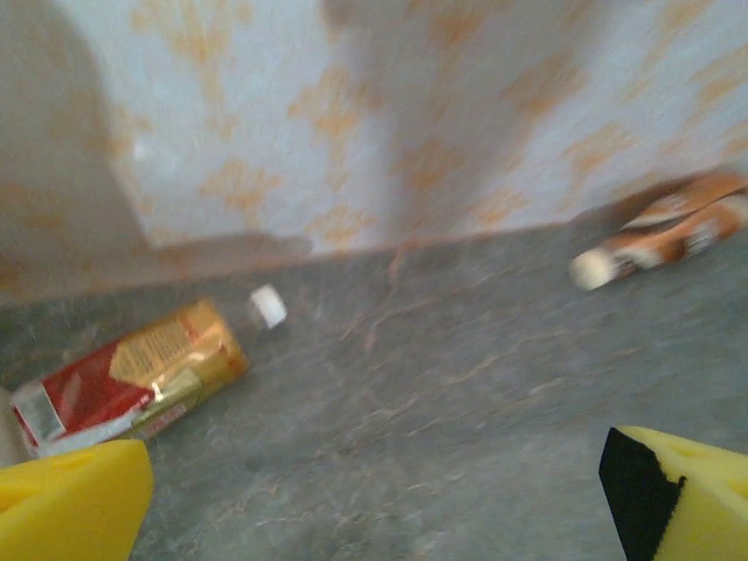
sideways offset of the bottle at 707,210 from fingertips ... 0.287 metres to the right.
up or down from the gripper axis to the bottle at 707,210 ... Down.
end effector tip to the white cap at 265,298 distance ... 0.269 metres.
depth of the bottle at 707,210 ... 0.394 metres.
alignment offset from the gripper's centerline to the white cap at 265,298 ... 0.083 metres to the left; 0.092 metres down.
